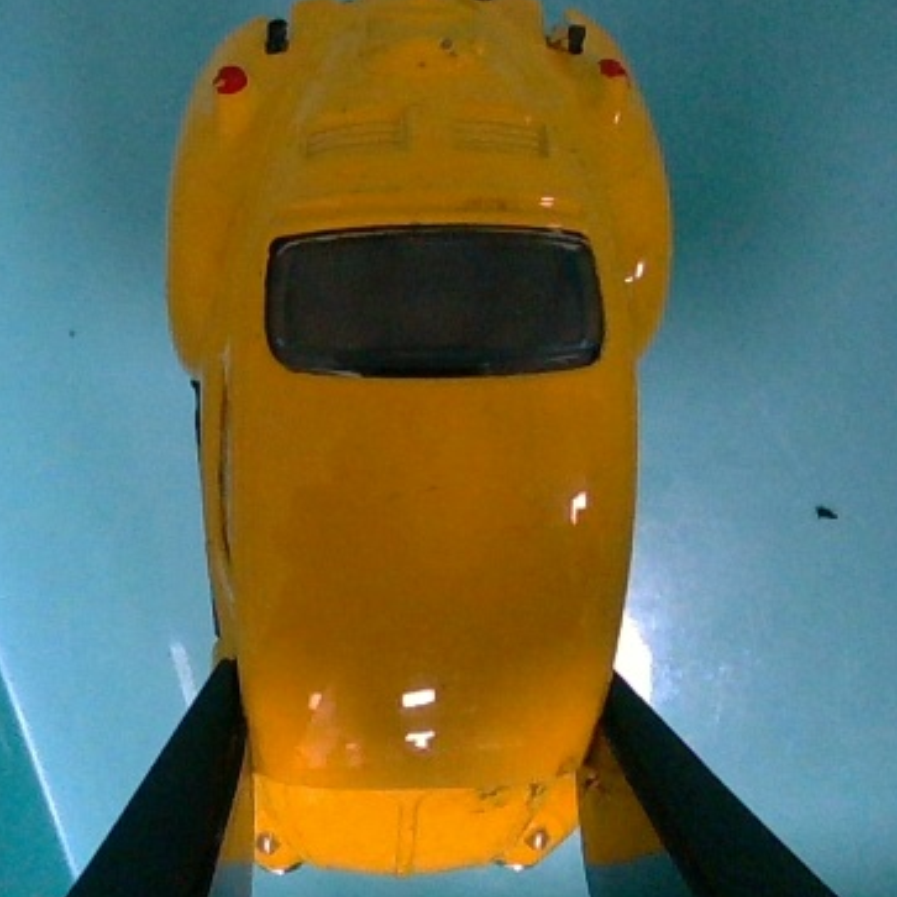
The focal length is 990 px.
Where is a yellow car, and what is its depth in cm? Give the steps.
Pixel: (418, 196)
Edge pixels: (198, 415), (636, 415)
Apparent span = 636 - 198 = 438 px
Actual span ≈ 3.7 cm
Distance = focal length · actual span / apparent span = 990 · 3.7 / 438 = 8.4 cm
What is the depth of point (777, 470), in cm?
14.3
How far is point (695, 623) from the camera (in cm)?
15.2
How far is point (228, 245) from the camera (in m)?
0.085
